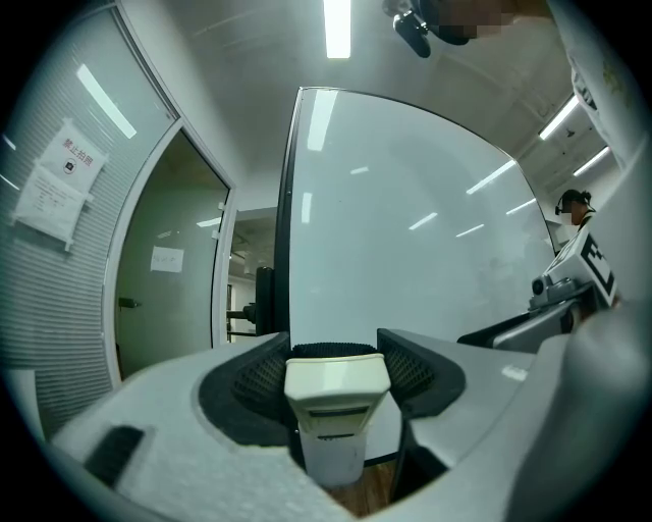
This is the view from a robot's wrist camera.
From the viewpoint of this photo, the eraser at [337, 397] is 54mm away.
The estimated depth of pixel [283, 225] from the camera is 199mm.
In this photo, of pixel [283, 319] and pixel [261, 160], the more distant one is pixel [261, 160].
From the lens, pixel [263, 223] is about 2337mm away.
Between pixel [261, 160] and the eraser at [337, 397], the distance is 2382mm.
Looking through the camera, pixel [214, 283] is about 1249mm away.
Along the camera's viewing axis, pixel [307, 139] is 247mm out.
As far as I can tell, pixel [452, 163] is 277mm from the camera.
